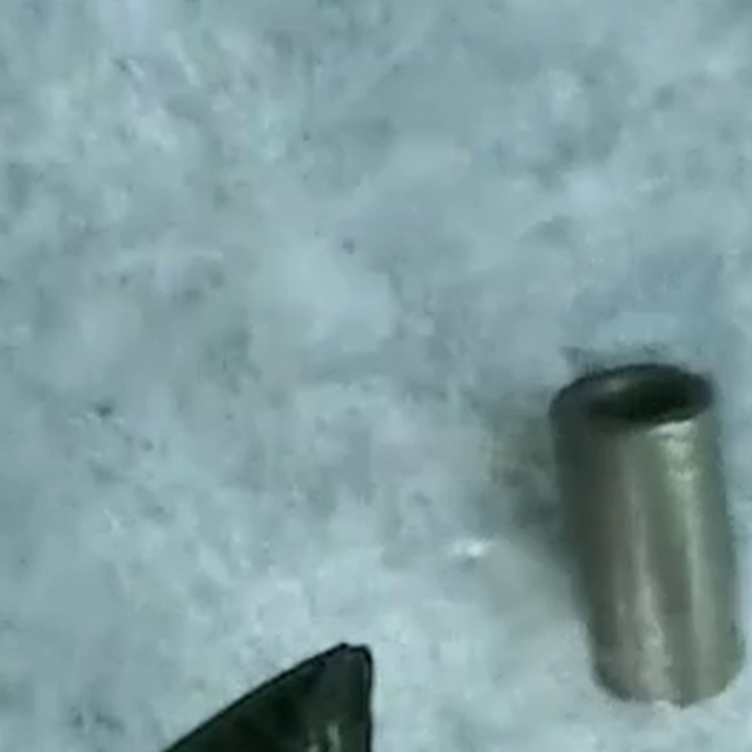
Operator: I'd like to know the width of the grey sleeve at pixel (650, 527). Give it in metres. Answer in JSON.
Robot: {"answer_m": 0.018}
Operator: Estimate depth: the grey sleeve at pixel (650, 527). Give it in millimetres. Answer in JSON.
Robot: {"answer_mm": 135}
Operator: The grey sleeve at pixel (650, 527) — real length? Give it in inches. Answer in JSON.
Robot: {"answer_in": 1.5}
